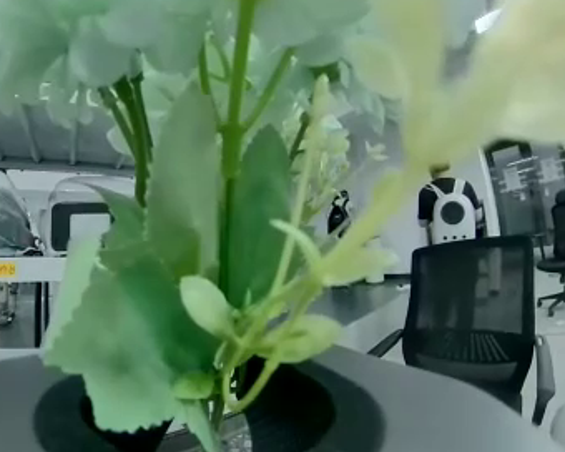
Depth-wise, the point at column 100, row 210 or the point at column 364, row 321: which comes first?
point at column 100, row 210
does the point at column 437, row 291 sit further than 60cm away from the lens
yes
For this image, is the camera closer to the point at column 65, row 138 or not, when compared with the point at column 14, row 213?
no
